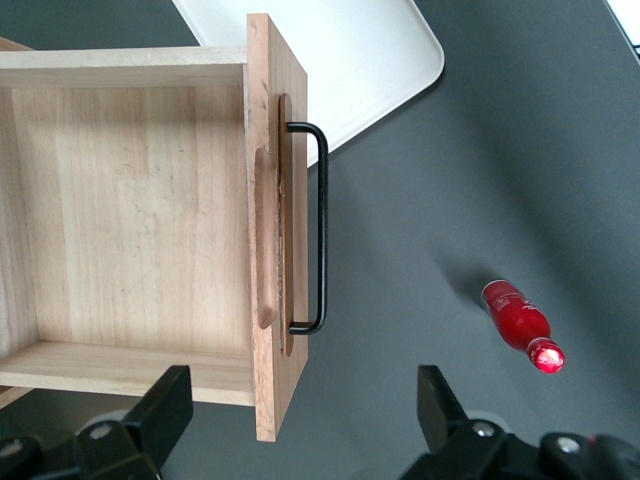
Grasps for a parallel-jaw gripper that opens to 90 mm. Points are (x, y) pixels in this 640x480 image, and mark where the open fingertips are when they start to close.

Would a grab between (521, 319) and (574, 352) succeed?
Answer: Yes

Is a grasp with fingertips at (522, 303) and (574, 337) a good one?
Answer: No

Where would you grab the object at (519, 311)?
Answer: [[519, 369], [550, 318]]

